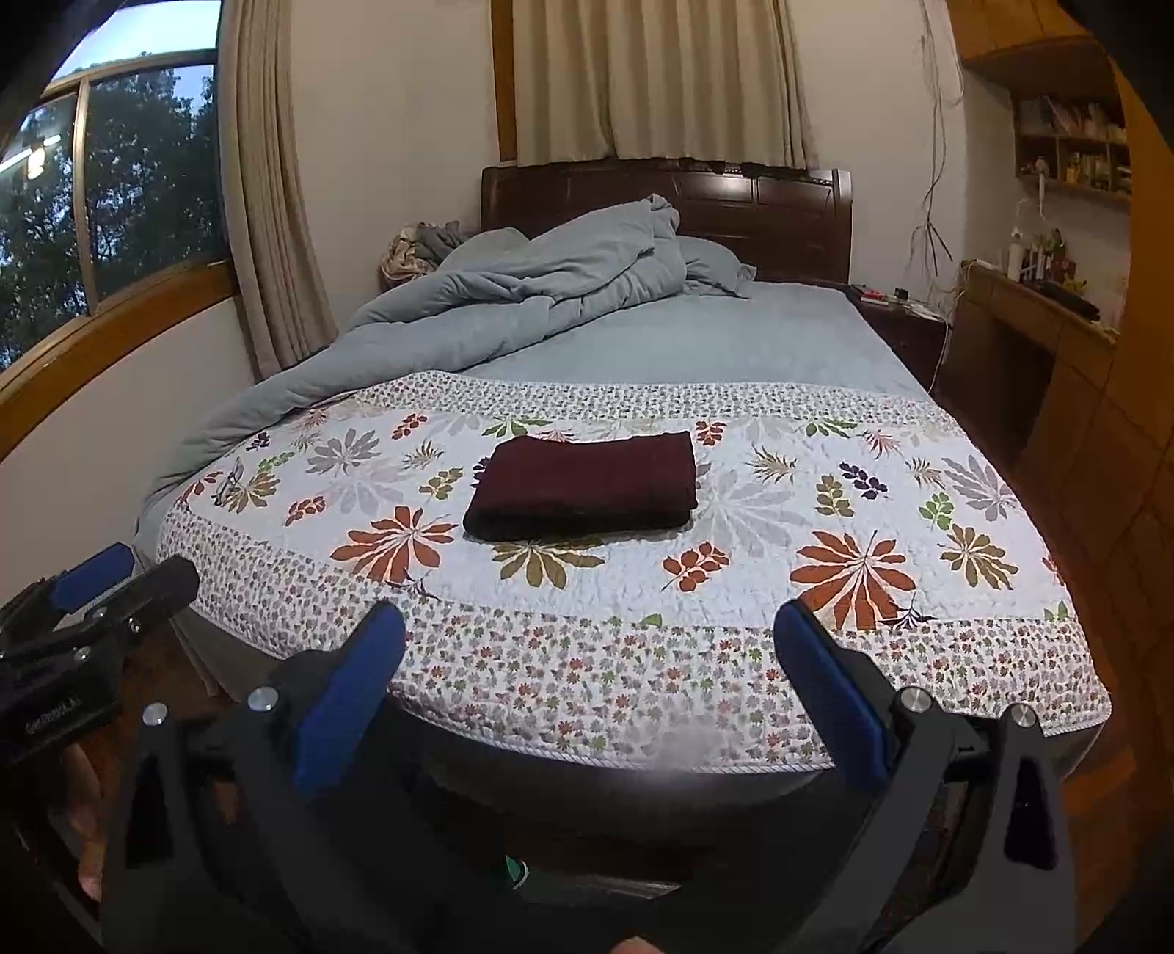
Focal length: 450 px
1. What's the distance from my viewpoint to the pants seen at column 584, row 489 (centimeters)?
57.1 centimeters.
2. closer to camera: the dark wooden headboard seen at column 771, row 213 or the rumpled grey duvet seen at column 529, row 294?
The rumpled grey duvet.
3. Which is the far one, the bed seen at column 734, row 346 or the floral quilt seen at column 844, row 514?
The bed.
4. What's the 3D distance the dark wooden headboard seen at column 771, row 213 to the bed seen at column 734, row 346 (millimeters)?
1073 millimeters.
